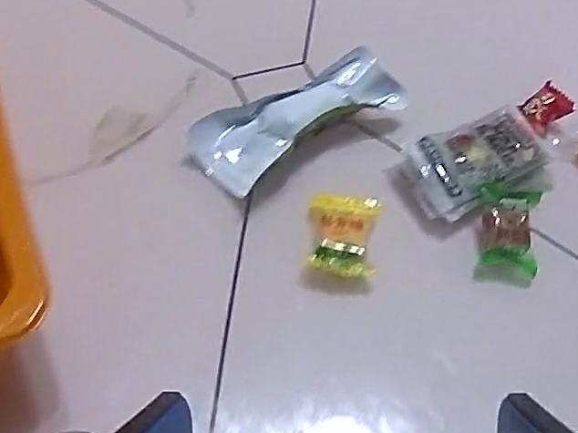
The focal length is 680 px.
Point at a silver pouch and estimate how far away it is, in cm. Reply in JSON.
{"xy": [293, 119], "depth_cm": 33.0}
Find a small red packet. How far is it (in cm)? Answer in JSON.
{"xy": [545, 106], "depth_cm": 38.0}
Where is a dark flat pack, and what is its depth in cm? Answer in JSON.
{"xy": [475, 160], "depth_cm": 33.6}
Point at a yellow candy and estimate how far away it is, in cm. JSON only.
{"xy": [340, 235], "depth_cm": 30.6}
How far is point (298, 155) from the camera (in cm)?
34.9
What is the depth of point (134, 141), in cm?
33.6
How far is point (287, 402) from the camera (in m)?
0.27
